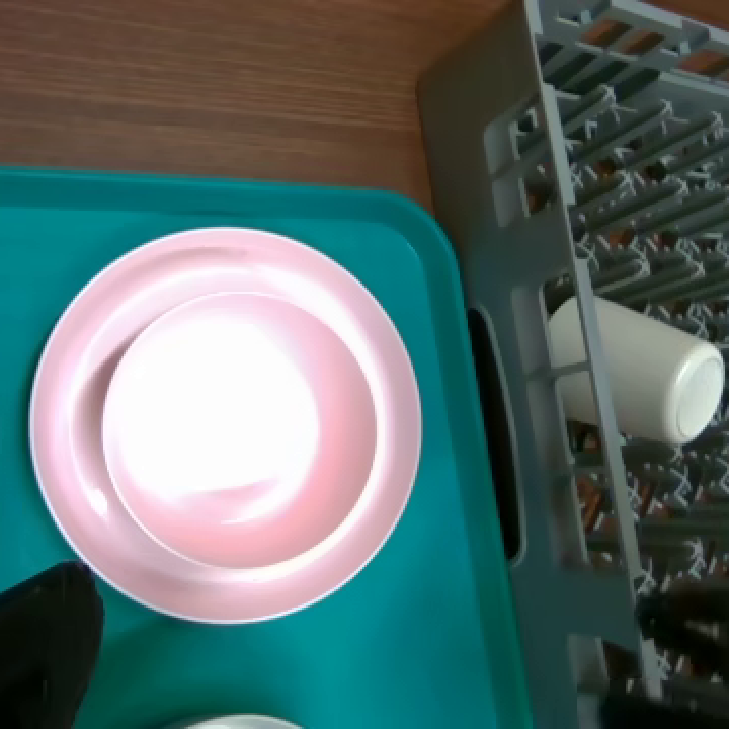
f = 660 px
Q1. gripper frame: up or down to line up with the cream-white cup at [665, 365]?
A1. down

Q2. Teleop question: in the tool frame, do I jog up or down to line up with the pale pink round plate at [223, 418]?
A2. down

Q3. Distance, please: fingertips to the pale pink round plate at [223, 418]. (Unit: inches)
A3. 9.5

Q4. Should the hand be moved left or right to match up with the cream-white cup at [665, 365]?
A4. right

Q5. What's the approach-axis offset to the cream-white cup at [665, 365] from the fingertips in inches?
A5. 9.1

